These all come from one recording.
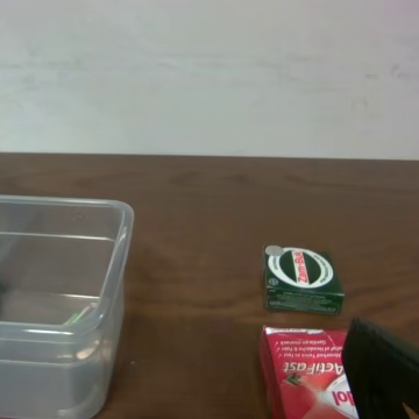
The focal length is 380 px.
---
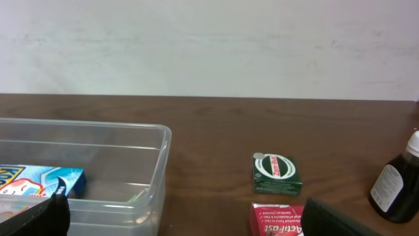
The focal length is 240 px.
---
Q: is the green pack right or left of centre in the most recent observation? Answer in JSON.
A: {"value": "right"}
